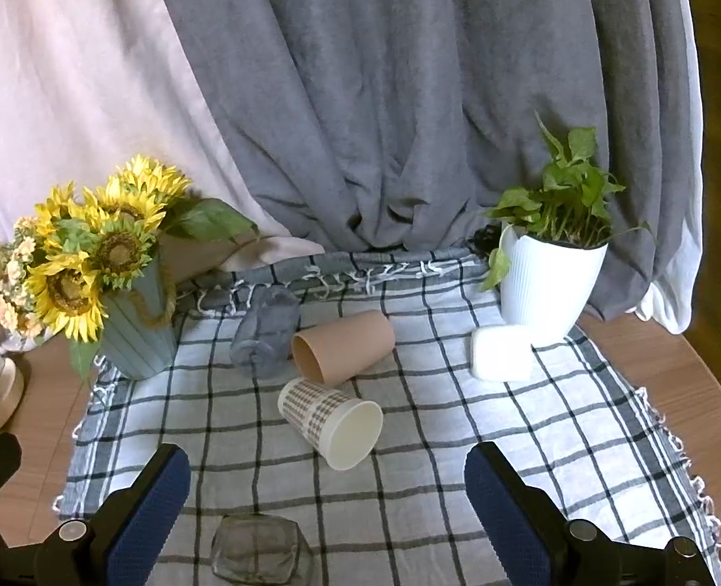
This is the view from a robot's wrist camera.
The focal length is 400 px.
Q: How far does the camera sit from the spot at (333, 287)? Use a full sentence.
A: The camera is separated from the spot at (333, 287) by 610 mm.
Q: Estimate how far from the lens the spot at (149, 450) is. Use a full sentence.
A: By my estimate, the spot at (149, 450) is 390 mm from the camera.
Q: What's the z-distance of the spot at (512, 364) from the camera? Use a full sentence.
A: The camera sees the spot at (512, 364) at a depth of 425 mm.
